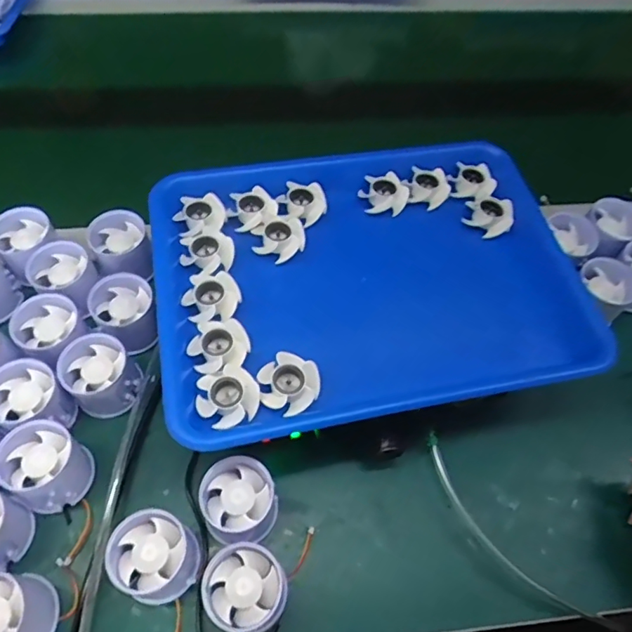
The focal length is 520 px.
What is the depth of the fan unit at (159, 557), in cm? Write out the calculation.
Opposite edges: (153, 508), (153, 605)
True size ≈ 6.8 cm
Size in pixels = 605 − 508 = 97 px
Distance = focal length × true size / size in pixels = 520 × 6.8 / 97 = 36.5 cm
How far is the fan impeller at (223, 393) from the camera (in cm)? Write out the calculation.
Opposite edges: (195, 399), (260, 399)
True size ≈ 4.6 cm
Size in pixels = 260 − 195 = 65 px
Distance = focal length × true size / size in pixels = 520 × 4.6 / 65 = 36.8 cm
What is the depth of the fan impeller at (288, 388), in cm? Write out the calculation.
Opposite edges: (288, 352), (288, 417)
True size ≈ 4.7 cm
Size in pixels = 417 − 352 = 65 px
Distance = focal length × true size / size in pixels = 520 × 4.7 / 65 = 37.6 cm
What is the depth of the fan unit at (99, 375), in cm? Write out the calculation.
Opposite edges: (72, 341), (130, 409)
True size ≈ 7.3 cm
Size in pixels = √((130 − 72)² + (409 − 341)²) = 89 px
Distance = focal length × true size / size in pixels = 520 × 7.3 / 89 = 42.7 cm
